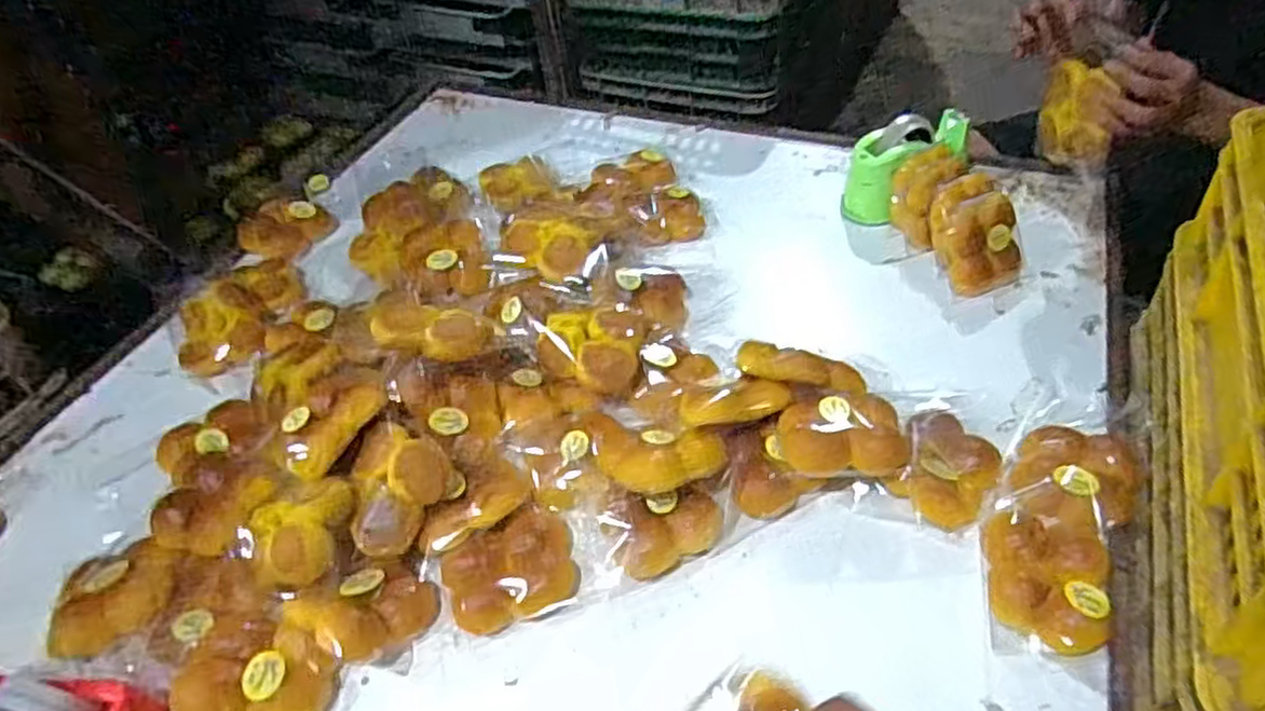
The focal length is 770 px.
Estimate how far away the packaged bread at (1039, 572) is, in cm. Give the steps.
Edge pixels: (1054, 516), (1055, 653)
True size: about 12.3 cm
Size in the image = sqrt((1055 - 1054)^2 + (653 - 516)^2) = 137 px
Depth = focal length * true size / size in the image = 770 * 12.3 / 137 = 69.1 cm
